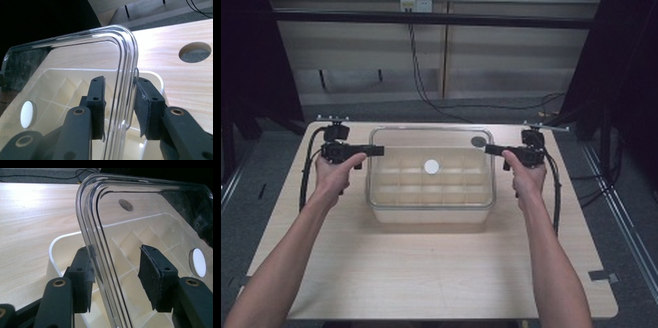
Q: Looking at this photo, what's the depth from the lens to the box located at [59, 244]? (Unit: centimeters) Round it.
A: Roughly 17 cm.
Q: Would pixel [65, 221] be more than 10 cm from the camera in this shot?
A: Yes.
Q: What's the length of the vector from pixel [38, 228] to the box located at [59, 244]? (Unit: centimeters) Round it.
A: Roughly 11 cm.
